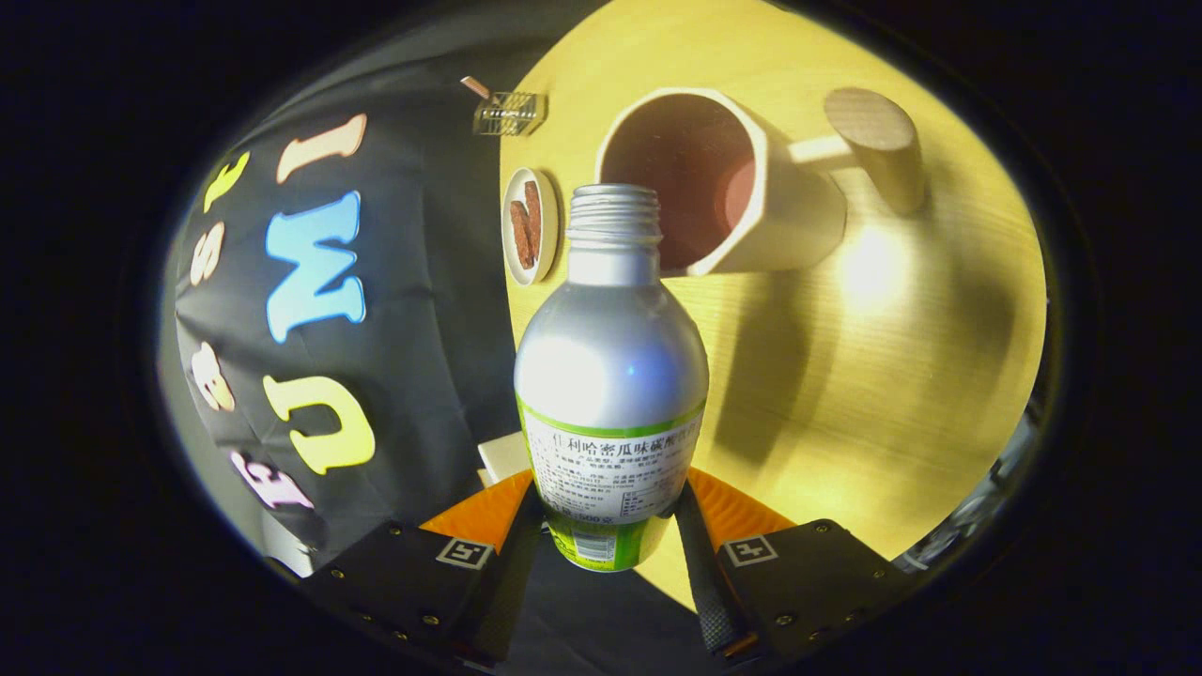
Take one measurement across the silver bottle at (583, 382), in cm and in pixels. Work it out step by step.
Physical size ~ 5.8 cm
Edges: (517, 399), (705, 353)
Size in the image = sqrt((705 - 517)**2 + (399 - 353)**2) = 194 px
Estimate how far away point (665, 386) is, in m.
0.079
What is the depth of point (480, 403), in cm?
72.1
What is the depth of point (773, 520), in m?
0.083
